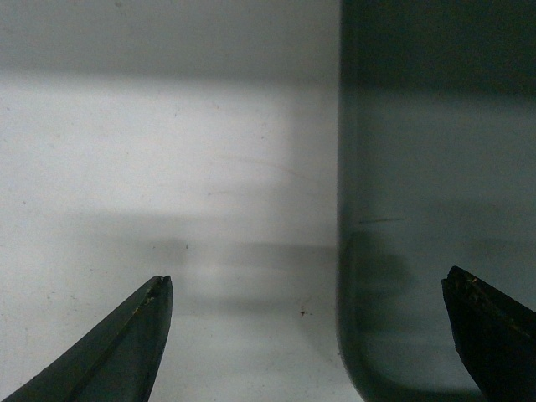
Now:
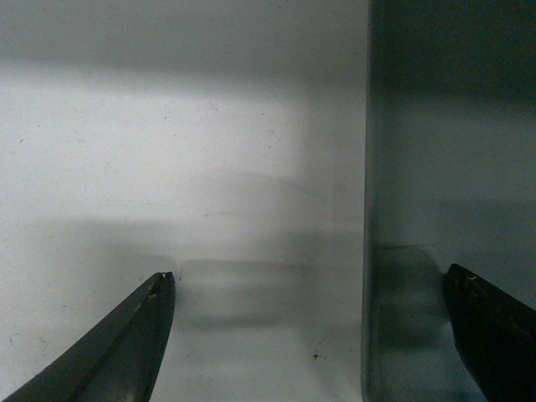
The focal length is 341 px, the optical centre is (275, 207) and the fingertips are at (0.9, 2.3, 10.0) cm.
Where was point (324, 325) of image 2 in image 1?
[310, 285]
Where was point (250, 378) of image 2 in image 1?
[246, 336]
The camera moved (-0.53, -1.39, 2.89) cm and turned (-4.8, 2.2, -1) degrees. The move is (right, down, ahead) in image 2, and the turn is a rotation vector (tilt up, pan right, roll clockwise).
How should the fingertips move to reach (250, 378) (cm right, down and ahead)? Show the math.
In image 1: (246, 336)
Lens distortion: small
With the camera's turn undone = (246, 336) rotated by (4.8, -2.2, 1) degrees = (232, 304)
Parallax in y = 304 - 378 = -74 px
Pixels from centre = 304 - 207 = 97 px
Depth = (focal length × move down - pixels from centre × move ahead) / parallax = (341 × (-1.39) - 97 × 2.89) / (-74) = (-473.99 - 280.33) / (-74) = -754.32 / (-74) = 10.2 cm
Right of the camera = (x - centre x) × depth / focal length = (250 - 275) × 10.2 / 341 = -0.7 cm
Down from the camera = (y - centre y) × depth / focal length = (378 - 207) × 10.2 / 341 = 5.1 cm
Offset = (right, down, depth) - fingertips = (-0.7, 5.1, 10.2) - (0.9, 2.3, 10.0) = (-1.6, 2.8, 0.2) cm
Between the fingers? no
